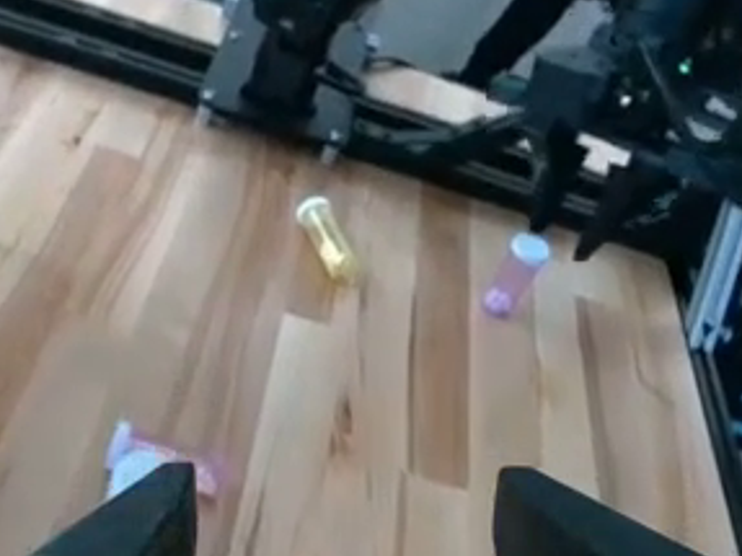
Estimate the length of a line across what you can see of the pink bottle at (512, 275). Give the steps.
True size ≈ 6.6 cm
Opposite edges: (487, 312), (538, 238)
Apparent size = √((538 - 487)² + (312 - 238)²) = 90 px
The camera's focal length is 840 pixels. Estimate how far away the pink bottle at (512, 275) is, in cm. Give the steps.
Distance from the camera = focal length × true size / apparent size = 840 × 6.6 / 90 = 61.6 cm
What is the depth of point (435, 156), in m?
0.687
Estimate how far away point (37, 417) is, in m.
0.455
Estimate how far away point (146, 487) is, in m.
0.097
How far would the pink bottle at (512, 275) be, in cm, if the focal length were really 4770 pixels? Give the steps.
Distance from the camera = focal length × true size / apparent size = 4770 × 6.6 / 90 = 349.8 cm
